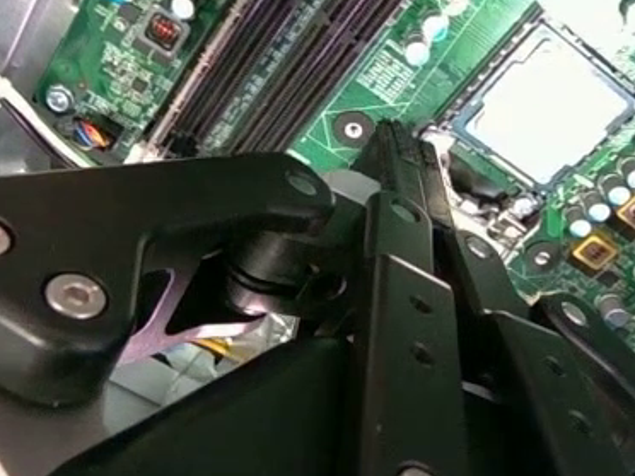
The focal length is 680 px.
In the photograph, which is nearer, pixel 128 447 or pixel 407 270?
pixel 128 447

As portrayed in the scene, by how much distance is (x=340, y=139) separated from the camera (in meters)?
0.20

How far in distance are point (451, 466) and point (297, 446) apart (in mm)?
16

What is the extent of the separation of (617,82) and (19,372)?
0.17 m

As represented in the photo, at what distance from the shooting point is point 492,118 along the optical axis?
0.18 m

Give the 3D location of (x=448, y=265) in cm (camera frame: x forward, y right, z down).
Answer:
(12.1, 2.4, 0.5)

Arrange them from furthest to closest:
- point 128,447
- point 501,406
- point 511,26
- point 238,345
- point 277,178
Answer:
point 238,345, point 511,26, point 277,178, point 501,406, point 128,447

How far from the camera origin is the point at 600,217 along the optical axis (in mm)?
197

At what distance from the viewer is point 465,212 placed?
0.20m

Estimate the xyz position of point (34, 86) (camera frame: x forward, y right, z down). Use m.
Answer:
(0.201, -0.084, -0.045)

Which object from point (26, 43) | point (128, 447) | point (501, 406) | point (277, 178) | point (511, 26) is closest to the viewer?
point (128, 447)

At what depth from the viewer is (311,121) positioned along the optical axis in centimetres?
19.4

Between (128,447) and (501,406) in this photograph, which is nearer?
(128,447)

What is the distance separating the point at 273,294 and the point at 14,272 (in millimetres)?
48

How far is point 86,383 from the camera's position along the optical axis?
73mm

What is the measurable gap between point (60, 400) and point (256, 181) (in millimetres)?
47

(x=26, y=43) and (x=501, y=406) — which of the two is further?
(x=26, y=43)

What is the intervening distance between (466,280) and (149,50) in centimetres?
11.8

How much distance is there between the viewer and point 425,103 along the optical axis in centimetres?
19.0

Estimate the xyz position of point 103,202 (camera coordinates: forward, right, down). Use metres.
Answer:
(0.088, -0.027, -0.005)

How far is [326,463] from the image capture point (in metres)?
0.07

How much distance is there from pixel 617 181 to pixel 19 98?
172mm

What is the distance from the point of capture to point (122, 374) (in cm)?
28.1
